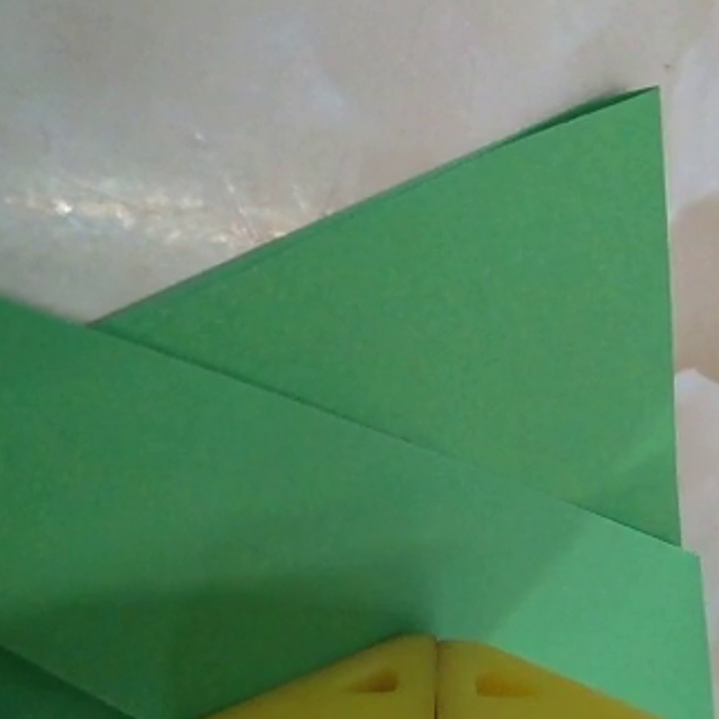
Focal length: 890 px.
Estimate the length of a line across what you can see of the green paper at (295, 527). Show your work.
Physical size ≈ 2.6 cm
Edges: (233, 701), (335, 416)
Size in the image = √((335 - 233)² + (701 - 416)²) = 303 px
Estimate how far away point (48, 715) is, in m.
0.066
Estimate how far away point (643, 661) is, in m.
0.122
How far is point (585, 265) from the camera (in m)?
0.093
